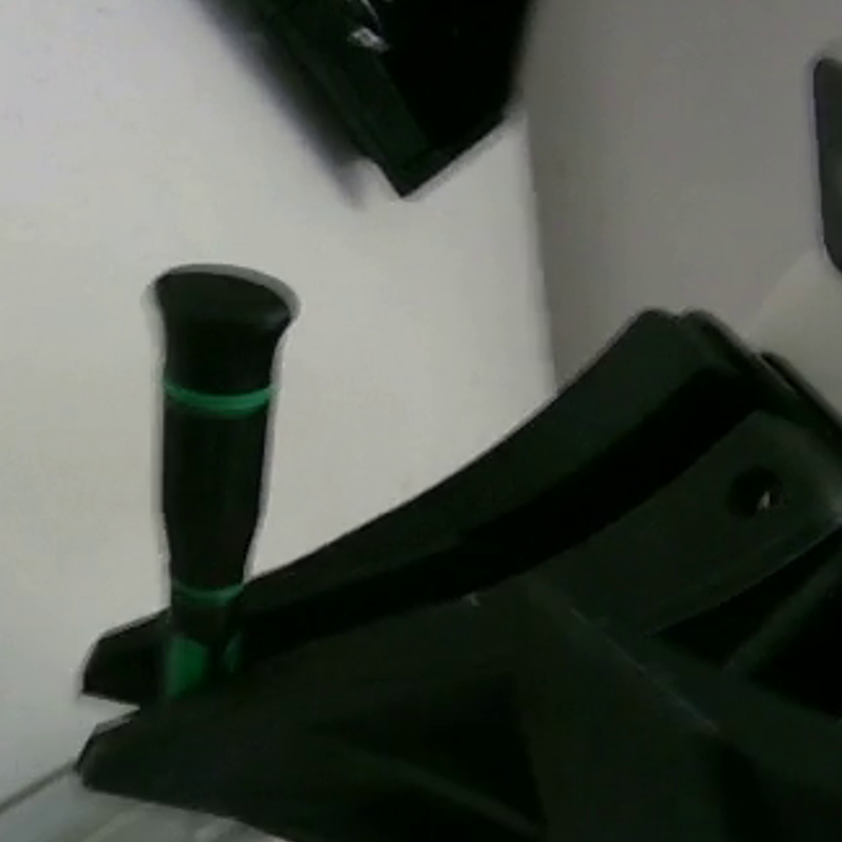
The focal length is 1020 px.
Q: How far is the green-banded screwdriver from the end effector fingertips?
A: 48 mm
